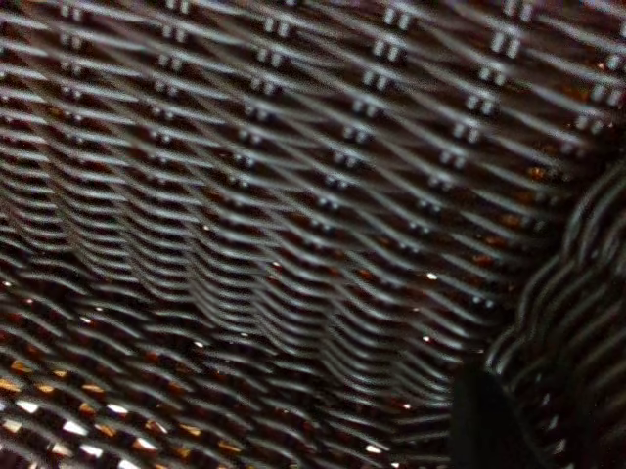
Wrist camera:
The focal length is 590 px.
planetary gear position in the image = Not in view.
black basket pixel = (293,215)
